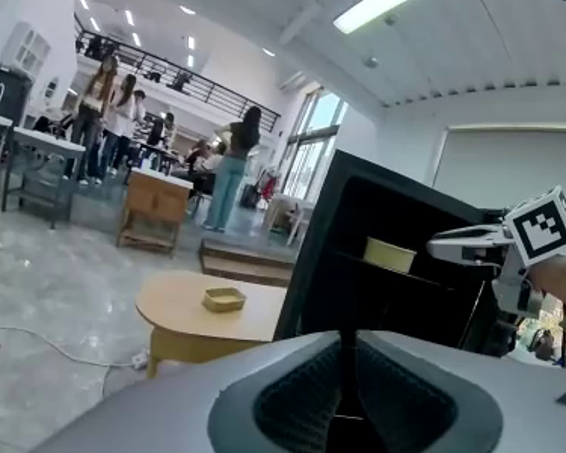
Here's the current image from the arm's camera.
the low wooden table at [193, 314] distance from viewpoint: 81.8 centimeters
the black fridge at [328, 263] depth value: 45.5 centimeters
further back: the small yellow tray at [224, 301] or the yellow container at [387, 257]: the small yellow tray
